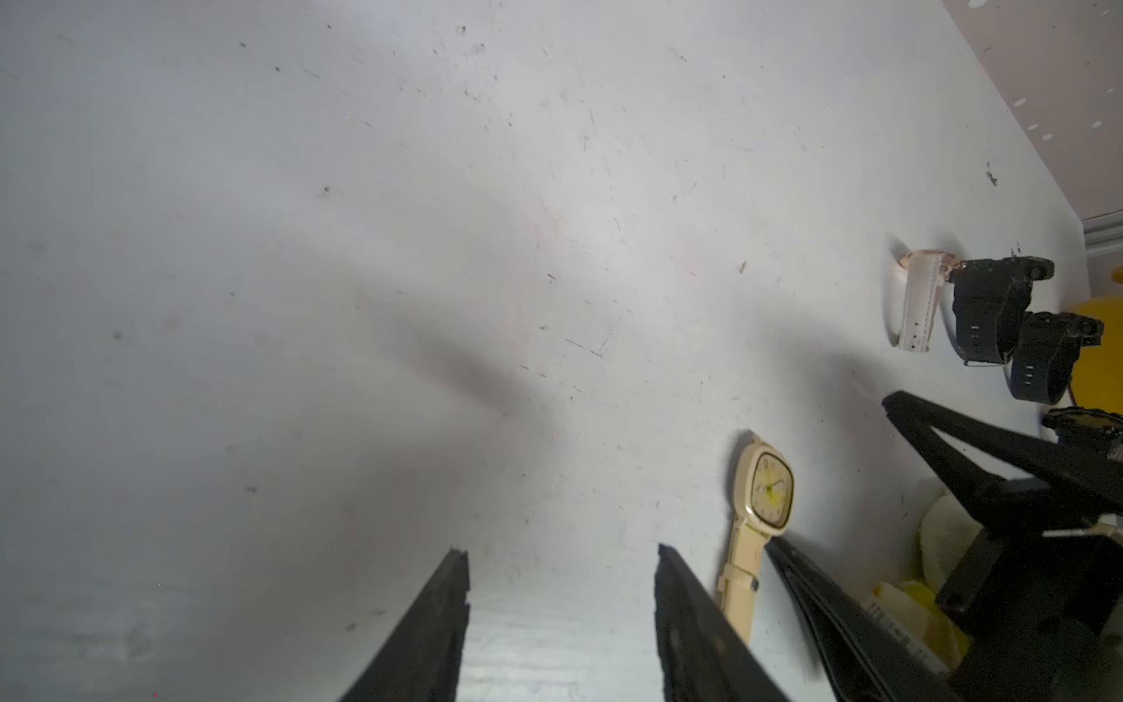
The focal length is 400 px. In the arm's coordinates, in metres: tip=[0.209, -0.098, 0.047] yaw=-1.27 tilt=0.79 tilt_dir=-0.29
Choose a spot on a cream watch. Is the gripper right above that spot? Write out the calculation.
Cream watch: at (762, 486)
Going straight down, the gripper lands at: (500, 526)
Offset right in the image ~ 0.118 m
Offset up in the image ~ 0.003 m
Image right, in the arm's axes = (cos(yaw), sin(yaw)) = (cos(-1.27), sin(-1.27)) = (0.296, -0.955)
Image up, in the arm's axes = (-sin(yaw), cos(yaw)) = (0.955, 0.296)
Move = offset right * image right + offset up * image up = 0.118 * (0.296, -0.955) + 0.003 * (0.955, 0.296) = (0.038, -0.112) m
New position = tip + move = (0.209, -0.098) + (0.038, -0.112) = (0.247, -0.210) m
Length of the move = sqrt(0.038**2 + (-0.112)**2) = 0.118 m
Lined up (within 0.02 m)? 0.118 >= 0.02, so no
